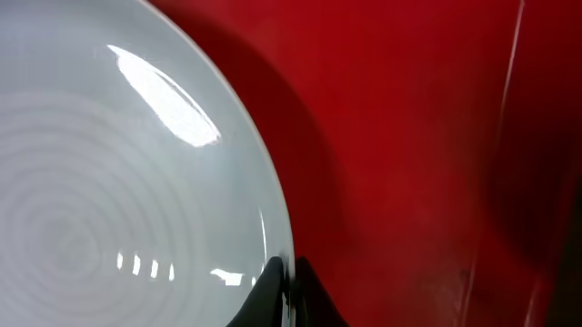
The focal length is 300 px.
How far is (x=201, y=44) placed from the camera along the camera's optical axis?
98mm

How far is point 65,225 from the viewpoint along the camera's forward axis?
0.11 metres

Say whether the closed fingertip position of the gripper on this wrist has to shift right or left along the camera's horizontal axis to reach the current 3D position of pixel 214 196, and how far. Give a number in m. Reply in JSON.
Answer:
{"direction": "left", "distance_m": 0.026}

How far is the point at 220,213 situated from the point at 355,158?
52 mm

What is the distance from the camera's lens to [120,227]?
0.11 metres

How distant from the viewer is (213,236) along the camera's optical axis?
4.29 inches

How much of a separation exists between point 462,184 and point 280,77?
71mm

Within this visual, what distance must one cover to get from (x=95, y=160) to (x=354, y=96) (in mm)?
96

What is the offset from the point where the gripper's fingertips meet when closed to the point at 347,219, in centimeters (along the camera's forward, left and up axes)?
(1.0, -2.2, 1.5)

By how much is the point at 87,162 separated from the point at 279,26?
0.279 ft

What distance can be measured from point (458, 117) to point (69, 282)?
0.520 ft

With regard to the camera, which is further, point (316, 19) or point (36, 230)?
point (36, 230)

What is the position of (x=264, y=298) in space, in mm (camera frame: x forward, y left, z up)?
(65, 5, -30)

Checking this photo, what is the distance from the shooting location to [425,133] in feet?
0.32

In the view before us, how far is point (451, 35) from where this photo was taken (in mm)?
91

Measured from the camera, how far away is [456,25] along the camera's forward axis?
0.09m

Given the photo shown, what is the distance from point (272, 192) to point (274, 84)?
0.04 meters

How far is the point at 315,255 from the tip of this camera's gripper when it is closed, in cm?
1.7

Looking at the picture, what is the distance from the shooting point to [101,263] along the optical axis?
0.379 ft

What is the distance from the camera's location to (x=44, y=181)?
111mm

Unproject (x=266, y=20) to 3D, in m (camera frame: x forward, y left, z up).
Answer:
(0.094, 0.007, 0.046)

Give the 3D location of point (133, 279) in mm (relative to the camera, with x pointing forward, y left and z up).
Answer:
(115, 61, -46)

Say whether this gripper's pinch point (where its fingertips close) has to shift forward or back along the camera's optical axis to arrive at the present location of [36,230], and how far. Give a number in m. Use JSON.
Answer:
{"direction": "forward", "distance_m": 0.021}
